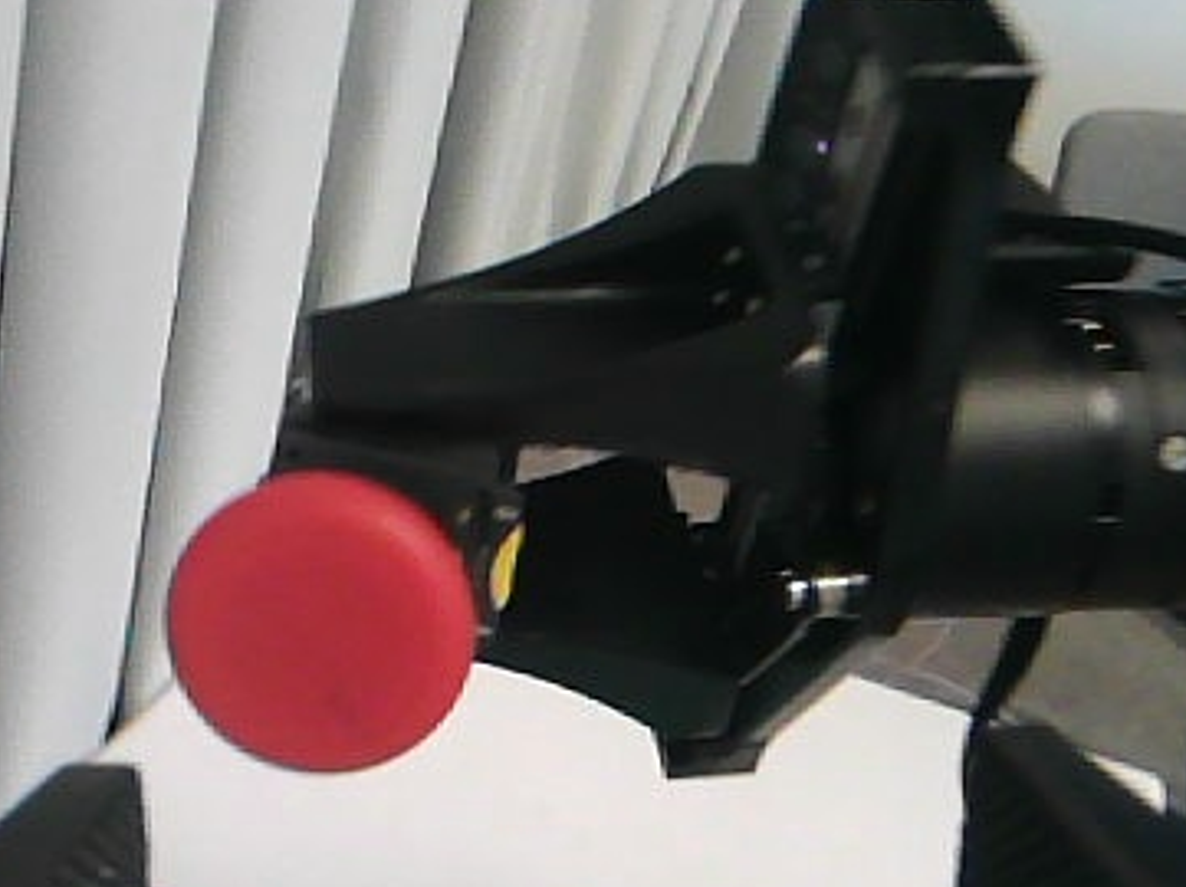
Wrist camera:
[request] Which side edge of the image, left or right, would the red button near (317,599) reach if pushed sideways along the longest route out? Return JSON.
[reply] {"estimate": "right"}
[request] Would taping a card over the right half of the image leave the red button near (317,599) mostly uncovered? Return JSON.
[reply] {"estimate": "yes"}
